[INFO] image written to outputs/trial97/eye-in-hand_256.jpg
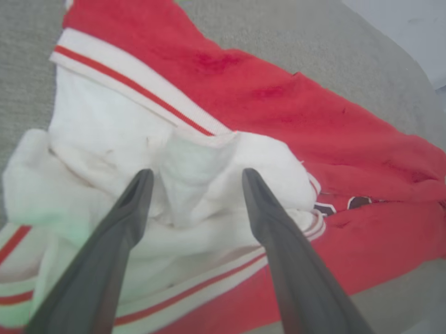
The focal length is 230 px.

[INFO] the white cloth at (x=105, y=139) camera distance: 0.11 m.
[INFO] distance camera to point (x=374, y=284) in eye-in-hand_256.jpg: 0.20 m.
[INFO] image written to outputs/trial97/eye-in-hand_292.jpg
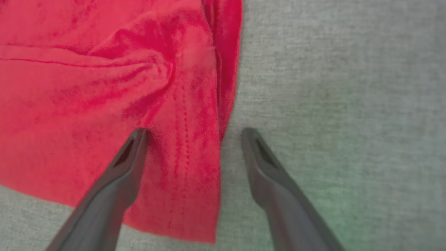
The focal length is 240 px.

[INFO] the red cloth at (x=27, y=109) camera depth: 0.11 m.
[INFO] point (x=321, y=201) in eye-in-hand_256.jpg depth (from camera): 0.18 m.
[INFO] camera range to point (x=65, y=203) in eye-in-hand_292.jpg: 0.11 m.
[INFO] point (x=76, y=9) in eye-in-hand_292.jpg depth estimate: 0.11 m.
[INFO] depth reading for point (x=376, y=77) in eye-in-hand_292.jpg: 0.09 m.
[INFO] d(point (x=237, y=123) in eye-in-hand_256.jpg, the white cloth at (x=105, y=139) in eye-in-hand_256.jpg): 0.08 m.
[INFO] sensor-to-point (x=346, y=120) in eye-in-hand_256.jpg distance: 0.20 m.
